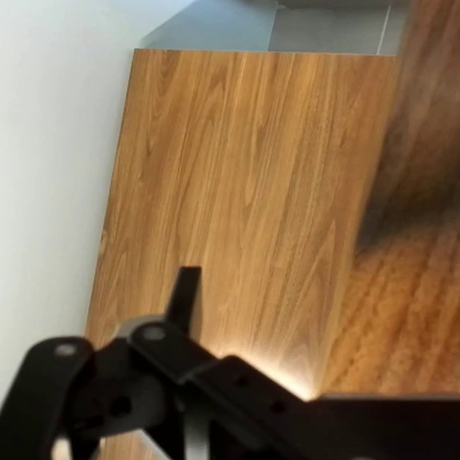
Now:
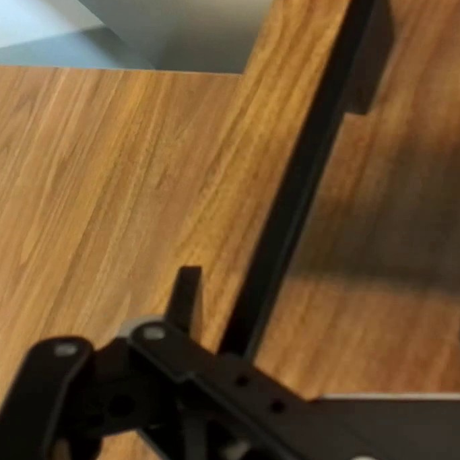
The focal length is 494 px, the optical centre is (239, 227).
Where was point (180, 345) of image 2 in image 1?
on the gripper
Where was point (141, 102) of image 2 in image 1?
[315, 80]
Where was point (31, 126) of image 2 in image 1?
[228, 102]
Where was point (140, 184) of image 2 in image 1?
[327, 144]
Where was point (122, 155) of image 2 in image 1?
[308, 122]
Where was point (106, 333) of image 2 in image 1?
[321, 247]
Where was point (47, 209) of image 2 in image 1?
[257, 165]
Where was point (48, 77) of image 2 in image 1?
[231, 61]
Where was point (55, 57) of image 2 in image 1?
[204, 16]
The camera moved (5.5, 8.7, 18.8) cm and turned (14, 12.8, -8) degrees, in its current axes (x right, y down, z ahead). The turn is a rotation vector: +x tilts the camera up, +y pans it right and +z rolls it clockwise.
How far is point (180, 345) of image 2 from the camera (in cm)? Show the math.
Match in image 1: it moves with the camera, so can't triangulate
Estimated depth ≈ 11.0 cm
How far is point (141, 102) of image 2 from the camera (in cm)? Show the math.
Match in image 1: (315, 80)
Lens distortion: small
Without the rotation = (315, 80) rotated by (-14, -12.8, 8) degrees = (214, 210)
Disparity in y = 210 - 102 = 108 px
Pixels from centre = 210 - 227 = -17 px
Depth = (focal length · move down - pixels from centre · move ahead) / disparity = (494 · 8.7 - (-17) · 18.8) / 108 = (4297.8 - (-319.6)) / 108 = 4617.4 / 108 = 42.8 cm
